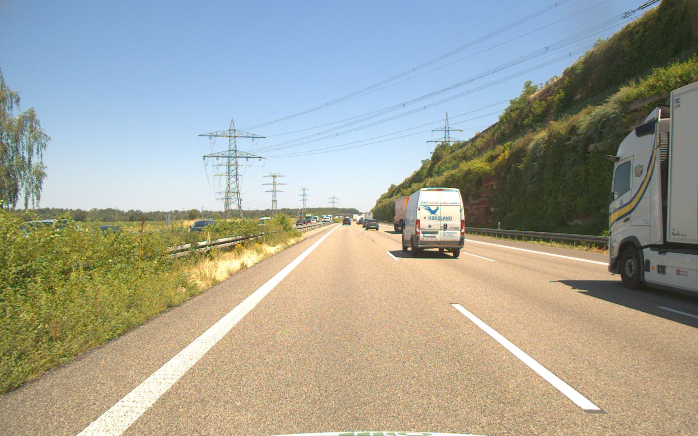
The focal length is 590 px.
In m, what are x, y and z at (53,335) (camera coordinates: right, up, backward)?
(-3.22, -1.24, -6.28)

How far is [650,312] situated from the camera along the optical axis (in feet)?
31.8

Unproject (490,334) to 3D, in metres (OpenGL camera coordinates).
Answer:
(1.80, -1.51, -7.75)

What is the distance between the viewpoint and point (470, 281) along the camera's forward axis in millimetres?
14574

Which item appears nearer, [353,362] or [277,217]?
[353,362]

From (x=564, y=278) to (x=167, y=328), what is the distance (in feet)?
35.7

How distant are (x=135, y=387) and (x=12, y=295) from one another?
2.53 metres

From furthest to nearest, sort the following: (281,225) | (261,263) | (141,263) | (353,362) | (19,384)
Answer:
(281,225), (261,263), (141,263), (353,362), (19,384)

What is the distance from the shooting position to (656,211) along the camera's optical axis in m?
12.6

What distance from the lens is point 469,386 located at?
534 cm

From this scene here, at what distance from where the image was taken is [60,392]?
5059 millimetres

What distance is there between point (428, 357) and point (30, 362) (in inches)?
159

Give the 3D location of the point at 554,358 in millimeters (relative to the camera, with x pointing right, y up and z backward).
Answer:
(2189, -1510, -6439)

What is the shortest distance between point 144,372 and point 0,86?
175ft

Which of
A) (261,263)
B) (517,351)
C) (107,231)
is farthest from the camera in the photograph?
(261,263)

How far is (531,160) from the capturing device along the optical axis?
175ft

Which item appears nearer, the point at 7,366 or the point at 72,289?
the point at 7,366

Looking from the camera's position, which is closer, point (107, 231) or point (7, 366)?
point (7, 366)

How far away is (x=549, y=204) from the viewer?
153ft

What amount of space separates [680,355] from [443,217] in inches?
628

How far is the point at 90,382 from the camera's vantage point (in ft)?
17.5

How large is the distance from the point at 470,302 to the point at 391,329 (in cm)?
317

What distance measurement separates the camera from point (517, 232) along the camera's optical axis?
44768mm
